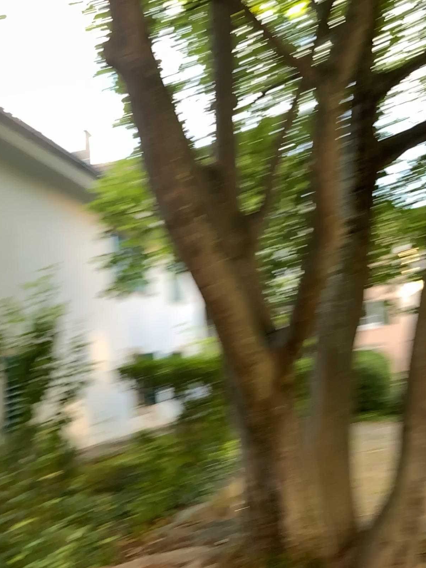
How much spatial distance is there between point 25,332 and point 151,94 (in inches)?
94.6

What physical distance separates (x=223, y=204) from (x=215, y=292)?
0.43 meters

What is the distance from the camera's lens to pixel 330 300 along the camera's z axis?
2890 millimetres

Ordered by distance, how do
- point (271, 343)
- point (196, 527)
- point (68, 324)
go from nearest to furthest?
point (271, 343), point (196, 527), point (68, 324)

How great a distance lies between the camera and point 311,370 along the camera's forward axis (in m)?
3.19

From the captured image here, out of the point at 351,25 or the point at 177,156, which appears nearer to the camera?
the point at 351,25

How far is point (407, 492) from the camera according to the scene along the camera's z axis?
3.50 meters

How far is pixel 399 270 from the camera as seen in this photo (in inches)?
159

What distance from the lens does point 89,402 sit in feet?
14.5

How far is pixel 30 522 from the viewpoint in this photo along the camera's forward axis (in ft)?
11.2

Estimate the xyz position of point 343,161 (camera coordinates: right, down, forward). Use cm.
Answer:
(56, -53, 247)

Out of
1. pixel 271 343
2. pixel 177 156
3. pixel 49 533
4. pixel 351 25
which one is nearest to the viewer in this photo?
pixel 351 25

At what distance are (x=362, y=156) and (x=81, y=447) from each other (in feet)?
10.2

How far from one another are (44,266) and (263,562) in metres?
2.66

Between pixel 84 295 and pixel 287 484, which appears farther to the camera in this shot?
pixel 84 295

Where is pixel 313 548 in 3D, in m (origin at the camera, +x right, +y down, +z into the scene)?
(0.59, 1.56, 3.42)

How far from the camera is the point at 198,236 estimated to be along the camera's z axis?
8.62 feet

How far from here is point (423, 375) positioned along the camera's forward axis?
3.43m

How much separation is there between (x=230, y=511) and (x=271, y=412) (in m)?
1.46

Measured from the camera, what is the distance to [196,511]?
4765 mm

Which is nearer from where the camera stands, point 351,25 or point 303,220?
point 351,25

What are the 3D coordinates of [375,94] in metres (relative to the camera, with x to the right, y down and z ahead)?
(0.69, -0.80, 2.41)

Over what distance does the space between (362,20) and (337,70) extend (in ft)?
0.69
